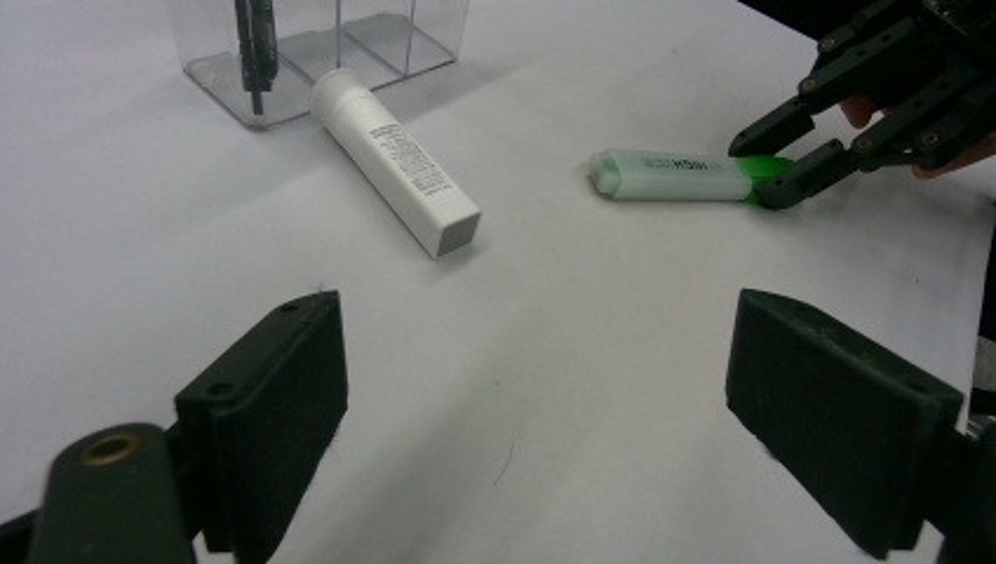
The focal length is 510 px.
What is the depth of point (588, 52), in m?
0.33
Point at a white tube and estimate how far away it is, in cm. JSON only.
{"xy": [438, 212], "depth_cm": 18.0}
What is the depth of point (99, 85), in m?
0.21
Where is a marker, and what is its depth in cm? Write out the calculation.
Pixel: (635, 175)
Opposite edges: (689, 198), (690, 155)
Span in pixels = √((690 - 689)² + (198 - 155)²) = 43 px
Real span ≈ 2.1 cm
Depth = focal length · real span / span in pixels = 510 · 2.1 / 43 = 24.9 cm
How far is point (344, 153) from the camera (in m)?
0.22
